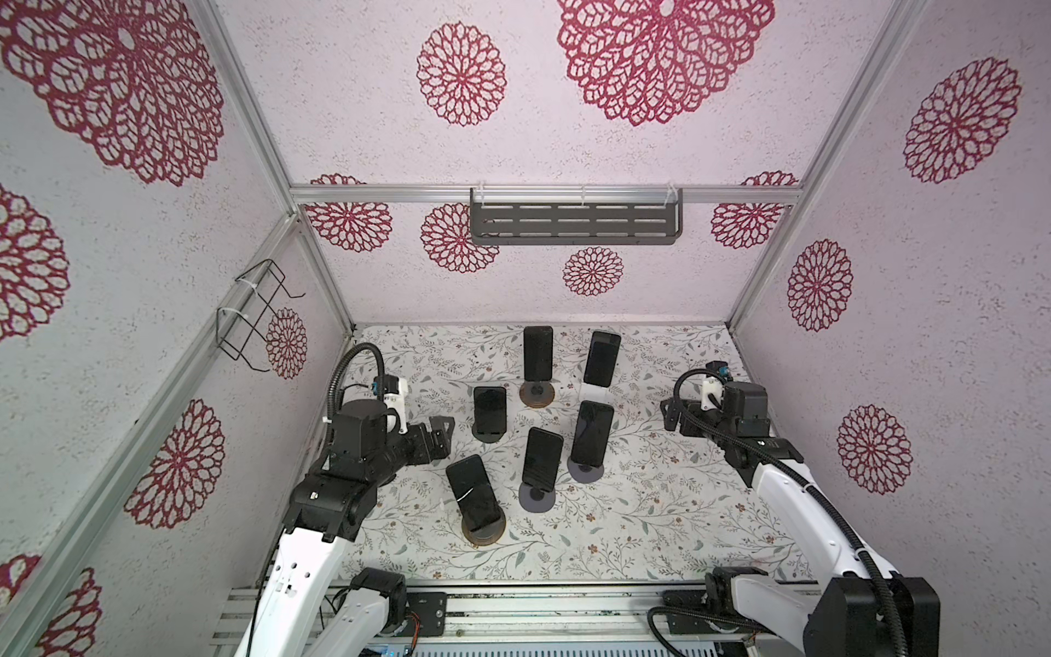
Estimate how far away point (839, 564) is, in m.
0.43
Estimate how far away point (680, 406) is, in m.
0.78
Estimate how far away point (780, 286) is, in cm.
107.8
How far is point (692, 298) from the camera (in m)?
1.23
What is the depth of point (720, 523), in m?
0.87
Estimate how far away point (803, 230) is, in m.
0.99
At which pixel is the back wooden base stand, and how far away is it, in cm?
(535, 394), 107.4 cm
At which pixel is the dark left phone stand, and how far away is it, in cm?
(486, 432), 96.2 cm
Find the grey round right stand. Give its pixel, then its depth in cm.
(582, 472), 93.7 cm
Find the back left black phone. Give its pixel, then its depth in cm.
(538, 347), 99.4 cm
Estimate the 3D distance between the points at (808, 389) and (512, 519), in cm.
76.4
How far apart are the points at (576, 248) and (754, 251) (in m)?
0.48
